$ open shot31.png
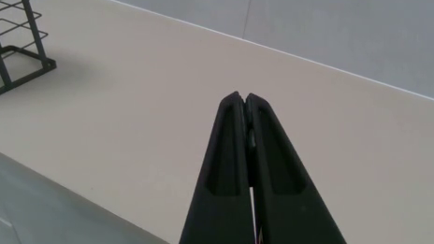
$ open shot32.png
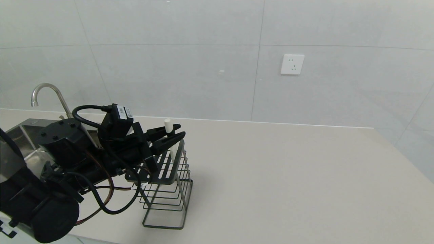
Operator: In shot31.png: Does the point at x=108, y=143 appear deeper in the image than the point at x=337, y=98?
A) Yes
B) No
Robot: B
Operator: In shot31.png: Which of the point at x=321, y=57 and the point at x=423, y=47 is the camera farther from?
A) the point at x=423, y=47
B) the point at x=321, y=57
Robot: B
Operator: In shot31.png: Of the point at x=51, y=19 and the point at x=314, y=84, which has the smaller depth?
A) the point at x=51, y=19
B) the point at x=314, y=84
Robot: B
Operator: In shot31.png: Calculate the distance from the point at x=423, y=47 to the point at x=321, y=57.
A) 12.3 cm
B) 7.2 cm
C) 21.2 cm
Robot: C
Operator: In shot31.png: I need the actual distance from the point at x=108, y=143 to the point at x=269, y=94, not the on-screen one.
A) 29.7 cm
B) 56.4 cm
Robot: A
